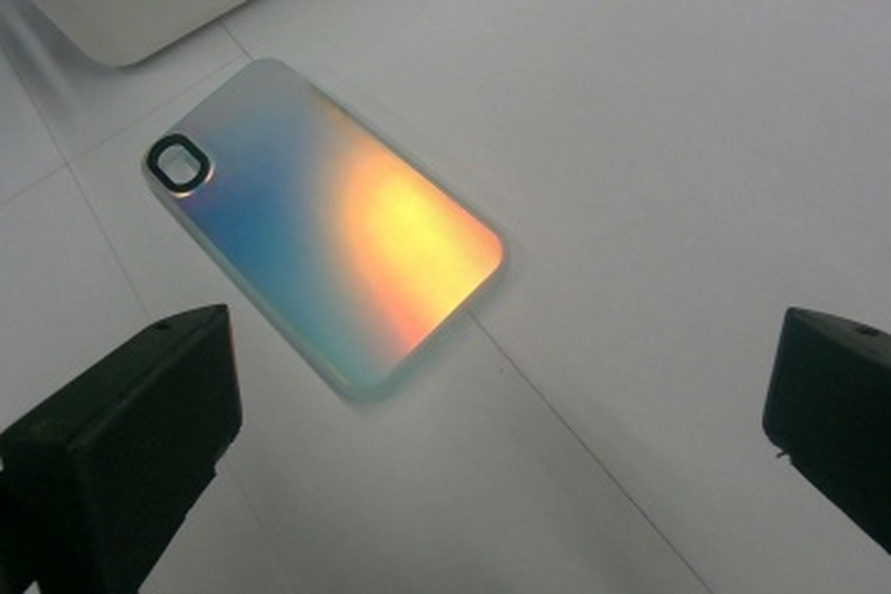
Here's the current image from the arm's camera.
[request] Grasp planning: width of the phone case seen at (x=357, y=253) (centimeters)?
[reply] 7.6 cm
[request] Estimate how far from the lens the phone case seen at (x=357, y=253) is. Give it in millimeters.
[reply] 194 mm
